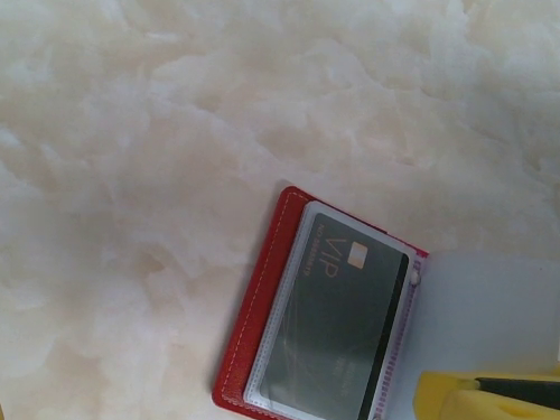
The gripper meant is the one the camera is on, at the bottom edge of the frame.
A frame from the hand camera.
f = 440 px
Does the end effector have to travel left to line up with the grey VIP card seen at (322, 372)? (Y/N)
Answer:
N
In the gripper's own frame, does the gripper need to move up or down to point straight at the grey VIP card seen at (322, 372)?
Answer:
down
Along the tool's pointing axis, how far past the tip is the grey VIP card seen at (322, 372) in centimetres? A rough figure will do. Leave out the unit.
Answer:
8
